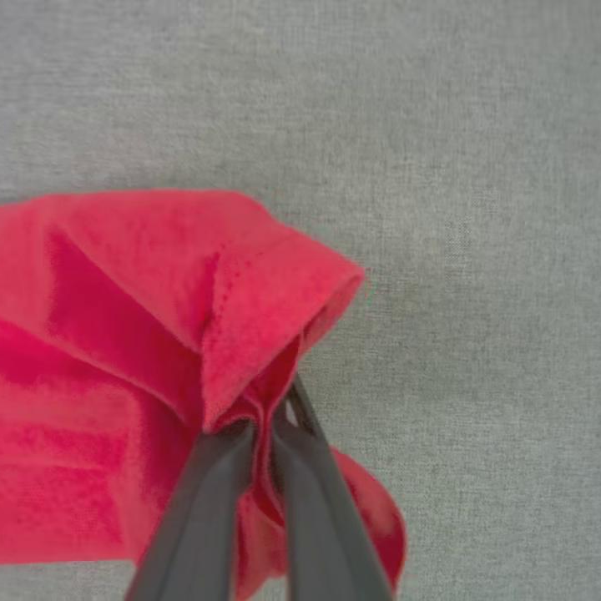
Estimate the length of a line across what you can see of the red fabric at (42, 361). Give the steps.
Physical span ≈ 13.3 cm
Endpoints: (40, 562), (44, 198)
Apparent span = √((44 - 40)² + (562 - 198)²) = 364 px
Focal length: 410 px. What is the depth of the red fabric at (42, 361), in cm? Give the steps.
Distance from the camera = focal length × physical span / apparent span = 410 × 13.3 / 364 = 15.0 cm
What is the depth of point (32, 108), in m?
0.161
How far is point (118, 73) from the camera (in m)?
0.162
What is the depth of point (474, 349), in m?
0.158
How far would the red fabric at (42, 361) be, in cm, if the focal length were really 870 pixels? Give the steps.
Distance from the camera = focal length × physical span / apparent span = 870 × 13.3 / 364 = 31.8 cm
